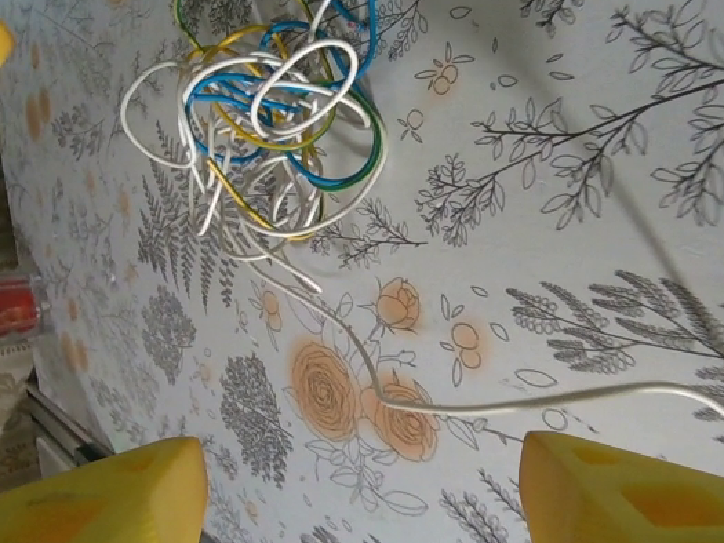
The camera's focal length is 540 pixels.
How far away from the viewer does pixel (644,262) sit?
about 116 millimetres
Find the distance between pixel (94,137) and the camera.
about 343 millimetres
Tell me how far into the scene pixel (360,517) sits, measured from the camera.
about 204 millimetres
